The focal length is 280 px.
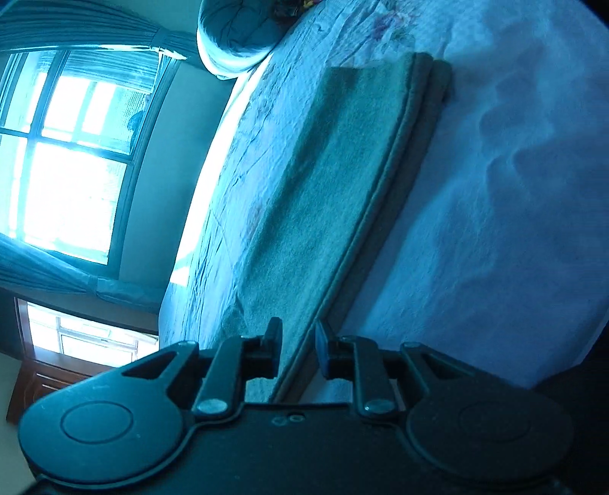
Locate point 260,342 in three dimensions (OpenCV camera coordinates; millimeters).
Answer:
(-14, 31, 102)

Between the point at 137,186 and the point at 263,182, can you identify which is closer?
the point at 263,182

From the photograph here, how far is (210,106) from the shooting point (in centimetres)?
154.2

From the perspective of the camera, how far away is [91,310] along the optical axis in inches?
68.88

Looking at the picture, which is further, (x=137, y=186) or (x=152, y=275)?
(x=152, y=275)

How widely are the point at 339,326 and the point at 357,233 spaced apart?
5.8 cm

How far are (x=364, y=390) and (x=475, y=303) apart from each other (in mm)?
71

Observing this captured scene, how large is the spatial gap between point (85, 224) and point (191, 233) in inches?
57.61

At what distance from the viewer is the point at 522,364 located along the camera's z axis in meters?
0.075

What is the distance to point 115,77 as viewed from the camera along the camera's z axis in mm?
1472

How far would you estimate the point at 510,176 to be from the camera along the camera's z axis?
96mm

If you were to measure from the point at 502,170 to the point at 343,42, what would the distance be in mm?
273

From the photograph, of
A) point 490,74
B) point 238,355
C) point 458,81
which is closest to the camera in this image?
point 238,355

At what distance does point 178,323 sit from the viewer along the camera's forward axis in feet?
2.747

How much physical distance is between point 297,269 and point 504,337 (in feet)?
0.476

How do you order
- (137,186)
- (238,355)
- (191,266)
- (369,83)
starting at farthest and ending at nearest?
(137,186), (191,266), (369,83), (238,355)

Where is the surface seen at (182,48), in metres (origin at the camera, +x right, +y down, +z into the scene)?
(-0.698, -1.276, 1.247)

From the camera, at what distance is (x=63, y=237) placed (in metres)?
1.649

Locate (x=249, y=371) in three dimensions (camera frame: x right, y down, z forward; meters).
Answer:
(-0.017, 0.039, 0.093)

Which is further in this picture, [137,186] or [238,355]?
[137,186]

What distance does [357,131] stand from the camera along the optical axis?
196 mm

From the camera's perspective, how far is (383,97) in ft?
0.571

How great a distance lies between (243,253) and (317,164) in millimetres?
176
